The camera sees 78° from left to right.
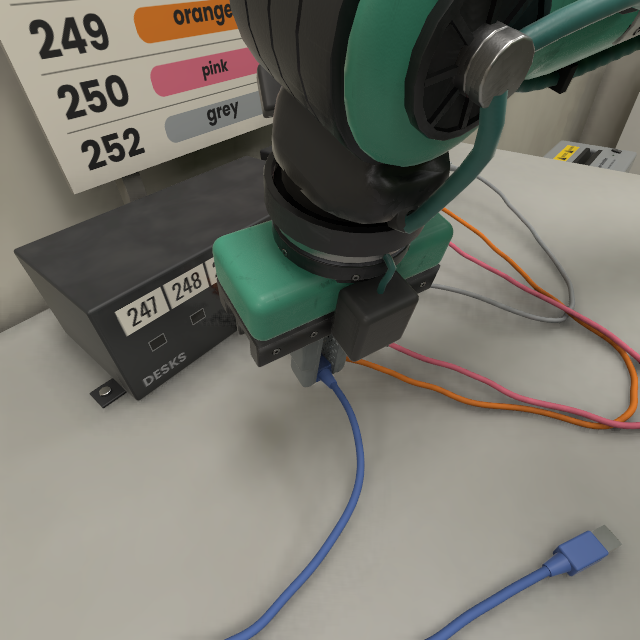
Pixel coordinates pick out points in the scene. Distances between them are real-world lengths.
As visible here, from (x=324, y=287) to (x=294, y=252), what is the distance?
1.9cm

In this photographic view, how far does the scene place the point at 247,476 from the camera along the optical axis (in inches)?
11.06

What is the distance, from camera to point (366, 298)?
172 millimetres

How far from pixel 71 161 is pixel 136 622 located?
1.186ft

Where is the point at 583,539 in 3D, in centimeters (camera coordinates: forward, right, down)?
(22.9, 15.2, 12.7)

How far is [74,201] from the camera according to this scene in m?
0.431

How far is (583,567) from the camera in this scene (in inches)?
8.64

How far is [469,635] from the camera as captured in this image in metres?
0.209

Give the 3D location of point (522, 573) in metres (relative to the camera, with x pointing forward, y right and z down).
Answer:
(0.228, 0.117, 0.146)

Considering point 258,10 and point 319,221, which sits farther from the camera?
point 319,221

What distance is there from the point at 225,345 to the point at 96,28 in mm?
290

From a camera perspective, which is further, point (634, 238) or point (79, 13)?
point (634, 238)

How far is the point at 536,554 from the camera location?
235mm

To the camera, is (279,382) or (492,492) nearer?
(492,492)

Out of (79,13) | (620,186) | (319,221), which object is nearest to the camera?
(319,221)

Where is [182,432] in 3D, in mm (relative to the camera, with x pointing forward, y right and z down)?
(311, -108, 88)

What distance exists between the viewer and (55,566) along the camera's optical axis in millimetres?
243

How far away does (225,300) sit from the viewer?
0.200 metres

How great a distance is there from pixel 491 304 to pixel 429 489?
0.194m

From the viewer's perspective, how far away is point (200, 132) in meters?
0.443

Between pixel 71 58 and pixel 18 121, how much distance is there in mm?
90

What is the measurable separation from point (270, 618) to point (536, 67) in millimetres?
264

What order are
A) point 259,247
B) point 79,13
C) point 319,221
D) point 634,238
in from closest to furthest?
point 319,221 < point 259,247 < point 79,13 < point 634,238
